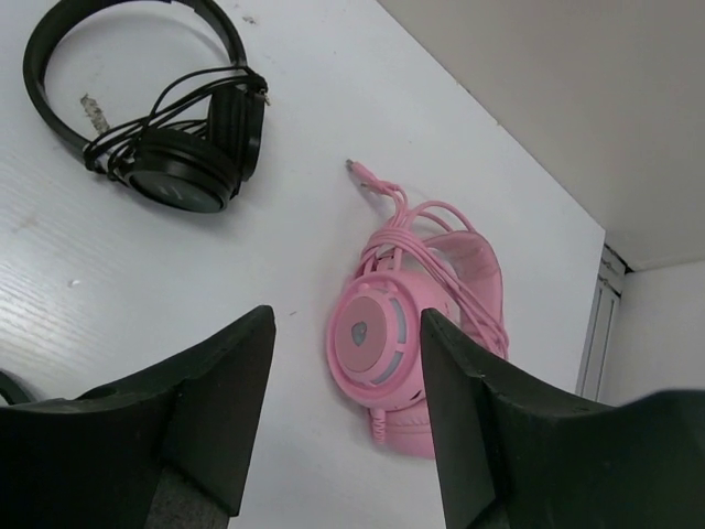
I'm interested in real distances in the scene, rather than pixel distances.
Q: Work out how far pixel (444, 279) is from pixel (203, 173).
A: A straight line from pixel (444, 279) to pixel (203, 173) would be 19.2 centimeters long.
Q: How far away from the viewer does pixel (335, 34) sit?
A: From the viewpoint of this photo, pixel (335, 34) is 43.6 centimeters away.
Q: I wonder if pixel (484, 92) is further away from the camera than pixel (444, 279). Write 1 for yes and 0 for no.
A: 1
